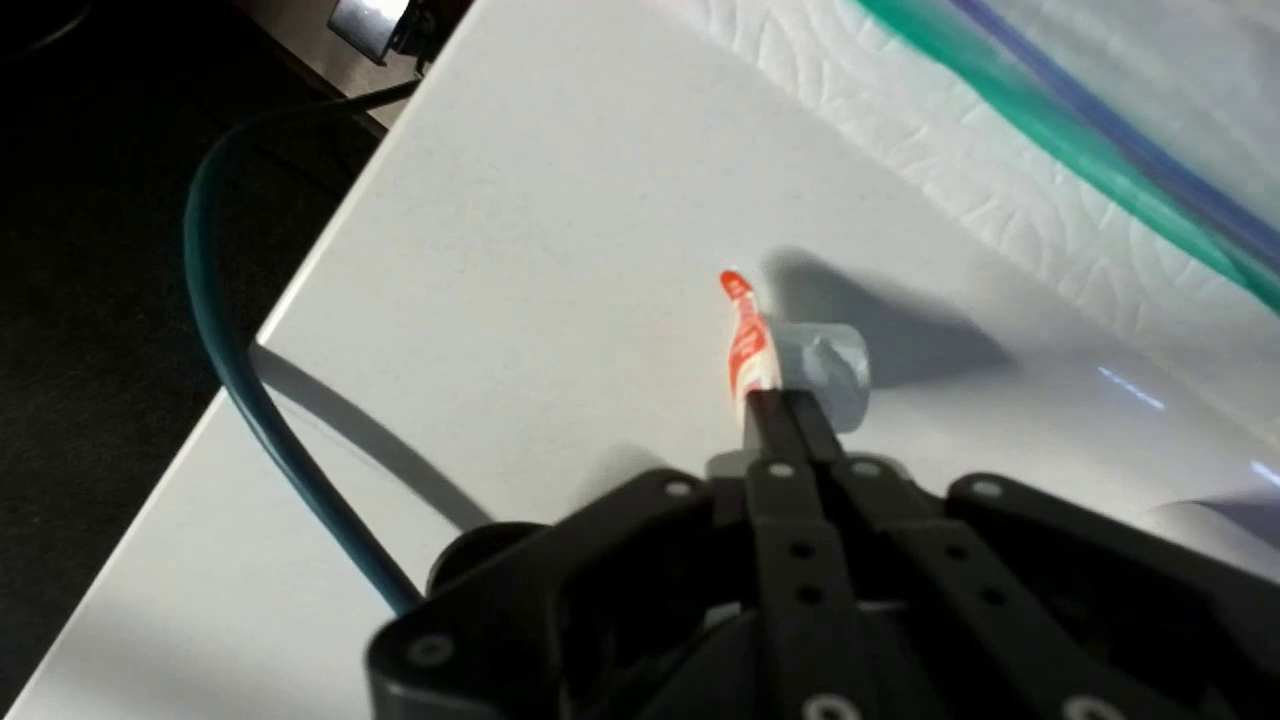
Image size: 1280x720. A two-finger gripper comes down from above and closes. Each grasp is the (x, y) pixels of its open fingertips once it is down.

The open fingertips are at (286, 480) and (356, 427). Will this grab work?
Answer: Yes

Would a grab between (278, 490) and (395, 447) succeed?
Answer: Yes

